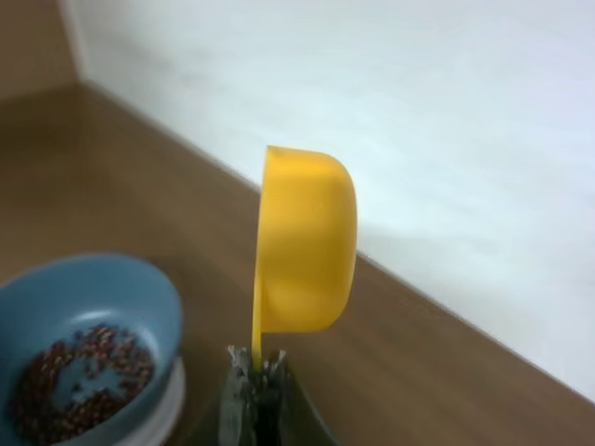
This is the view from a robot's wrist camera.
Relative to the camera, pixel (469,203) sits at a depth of 40 centimeters.
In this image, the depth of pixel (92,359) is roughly 33 centimeters.
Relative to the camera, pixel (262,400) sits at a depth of 7 centimeters.
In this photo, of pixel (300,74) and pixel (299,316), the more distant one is pixel (300,74).
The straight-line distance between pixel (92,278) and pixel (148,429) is 14 centimeters.
